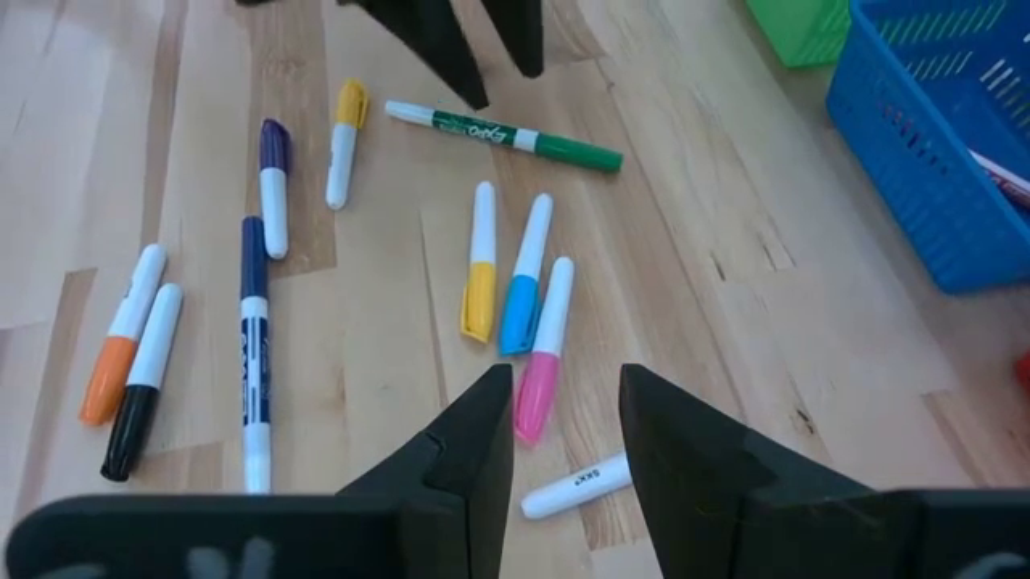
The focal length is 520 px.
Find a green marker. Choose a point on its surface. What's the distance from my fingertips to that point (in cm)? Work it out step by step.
Where the fingertips would meet: pixel (568, 381), depth: about 10.9 cm
Green marker: pixel (564, 150), depth: about 27.5 cm
Ahead = object depth - fingertip depth = 27.5 - 10.9 = 16.6 cm
Right of the fingertips: about 1.4 cm
Down from the fingertips: about -9.3 cm
Distance = sqrt(ahead^2 + right^2 + down^2) = sqrt(16.6^2 + 1.4^2 + (-9.3)^2) = 19.1 cm
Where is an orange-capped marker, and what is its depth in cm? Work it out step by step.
Pixel: (105, 388)
Edges: (92, 426), (156, 245)
Apparent size = sqrt((156 - 92)^2 + (426 - 245)^2) = 192 px
Physical size: about 8.6 cm
Depth = focal length * physical size / apparent size = 520 * 8.6 / 192 = 23.3 cm
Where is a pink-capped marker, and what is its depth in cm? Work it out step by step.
Pixel: (538, 385)
Edges: (526, 442), (565, 258)
Apparent size = sqrt((565 - 526)^2 + (442 - 258)^2) = 188 px
Physical size: about 8.5 cm
Depth = focal length * physical size / apparent size = 520 * 8.5 / 188 = 23.5 cm
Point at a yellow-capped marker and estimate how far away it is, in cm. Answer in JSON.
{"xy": [351, 105], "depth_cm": 29.2}
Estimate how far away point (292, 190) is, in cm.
27.7
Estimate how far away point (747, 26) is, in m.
0.331
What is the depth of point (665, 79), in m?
0.310
